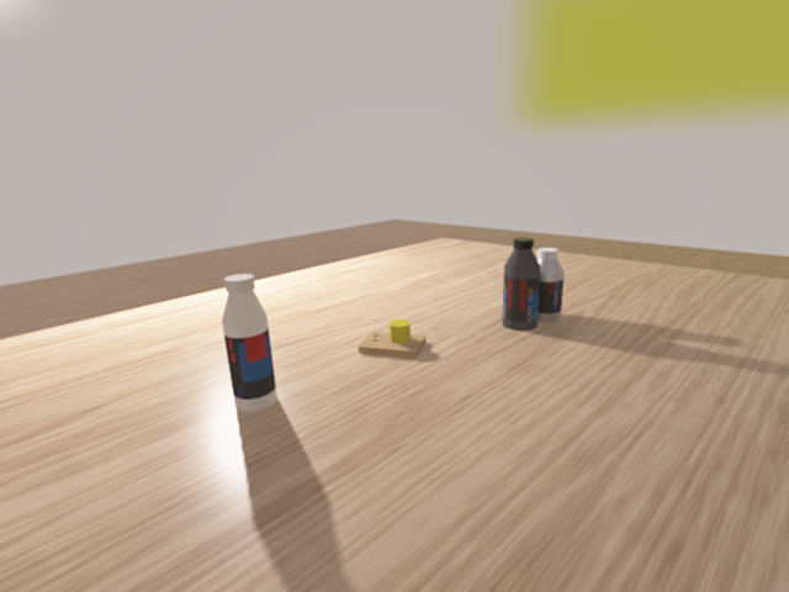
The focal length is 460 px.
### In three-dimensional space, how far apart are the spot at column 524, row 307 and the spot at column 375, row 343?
235 mm

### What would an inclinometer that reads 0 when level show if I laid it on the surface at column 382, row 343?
4 deg

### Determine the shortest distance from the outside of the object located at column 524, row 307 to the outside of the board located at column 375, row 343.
137 mm

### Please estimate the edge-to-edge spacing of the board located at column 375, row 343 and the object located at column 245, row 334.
143 mm

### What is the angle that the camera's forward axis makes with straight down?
73 deg

